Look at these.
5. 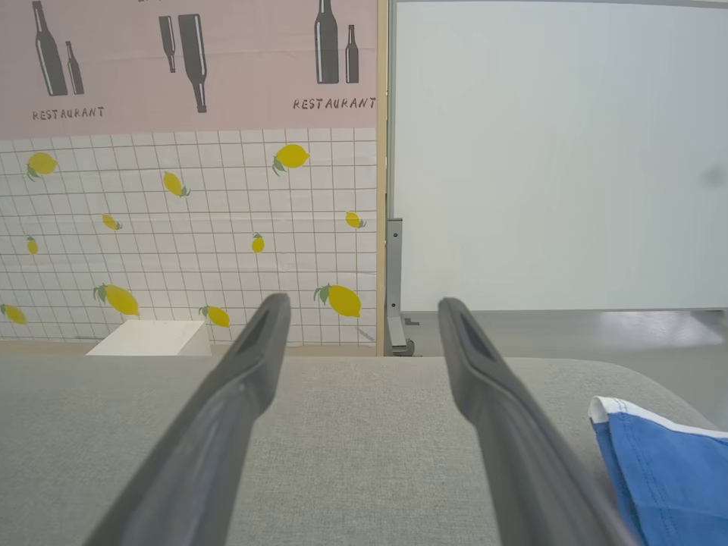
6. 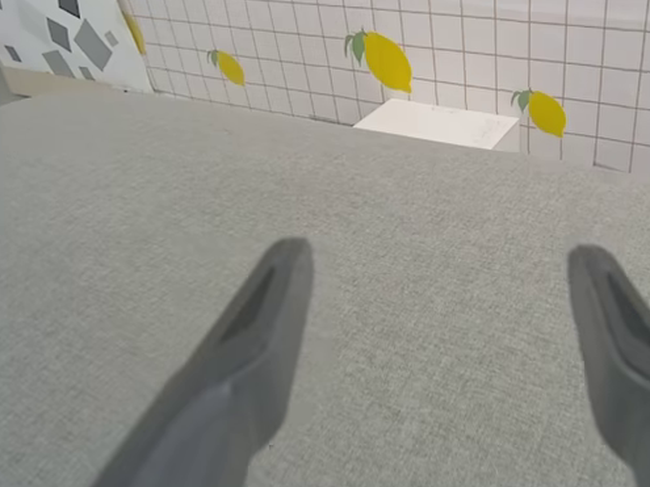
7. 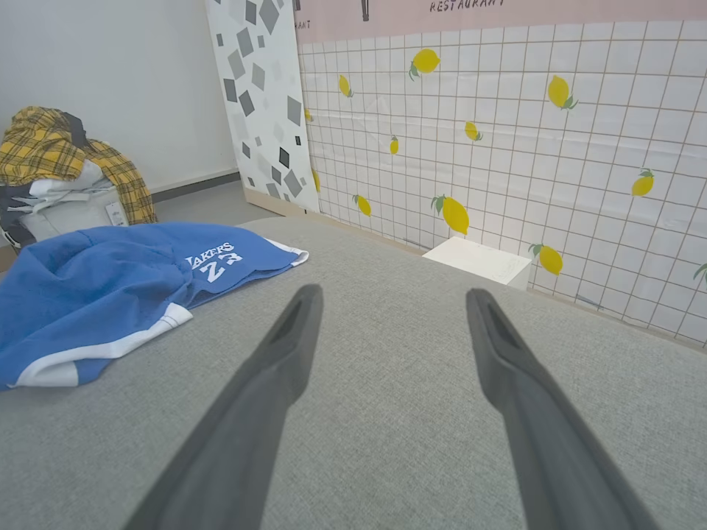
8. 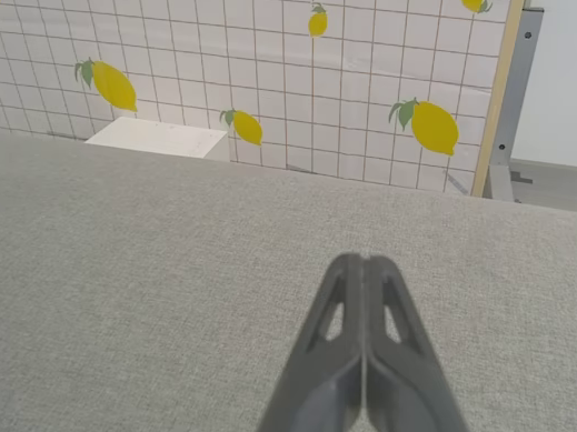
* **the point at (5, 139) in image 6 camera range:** 512 millimetres
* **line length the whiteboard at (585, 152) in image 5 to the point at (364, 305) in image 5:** 668 millimetres
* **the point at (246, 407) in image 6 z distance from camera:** 85 millimetres
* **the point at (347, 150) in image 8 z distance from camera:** 967 millimetres
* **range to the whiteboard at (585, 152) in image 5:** 945 millimetres
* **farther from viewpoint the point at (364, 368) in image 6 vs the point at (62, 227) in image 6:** the point at (62, 227) in image 6
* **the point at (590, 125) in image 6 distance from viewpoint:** 823 millimetres
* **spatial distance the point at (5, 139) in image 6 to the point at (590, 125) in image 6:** 669 millimetres
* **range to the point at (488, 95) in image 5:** 902 millimetres
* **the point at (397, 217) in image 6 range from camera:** 325 millimetres
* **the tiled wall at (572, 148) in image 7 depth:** 671 millimetres
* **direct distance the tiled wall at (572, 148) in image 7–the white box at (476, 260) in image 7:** 303 millimetres
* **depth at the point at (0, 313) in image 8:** 317 millimetres
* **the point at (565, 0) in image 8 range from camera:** 873 millimetres
